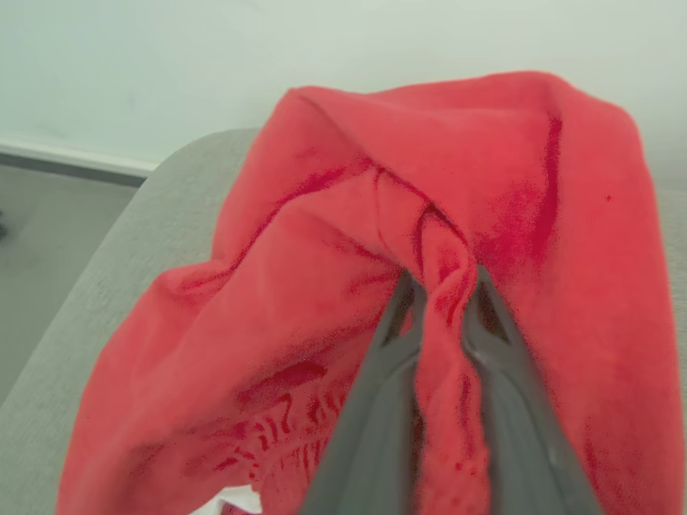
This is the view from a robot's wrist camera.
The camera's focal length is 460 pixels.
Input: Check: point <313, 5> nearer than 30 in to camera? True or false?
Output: true
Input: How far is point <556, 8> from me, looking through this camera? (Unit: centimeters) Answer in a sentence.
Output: Seen from the camera, point <556, 8> lies at a depth of 35.9 cm.
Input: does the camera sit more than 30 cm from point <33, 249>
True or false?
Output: true
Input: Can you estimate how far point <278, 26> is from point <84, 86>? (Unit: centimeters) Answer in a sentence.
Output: Measured point to point, point <84, 86> and point <278, 26> are 29.6 cm apart.
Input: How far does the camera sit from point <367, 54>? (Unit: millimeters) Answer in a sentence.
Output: Relative to the camera, point <367, 54> sits at a depth of 457 mm.
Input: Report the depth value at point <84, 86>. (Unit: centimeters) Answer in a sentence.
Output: Point <84, 86> lies at roughly 61.2 cm from the camera.
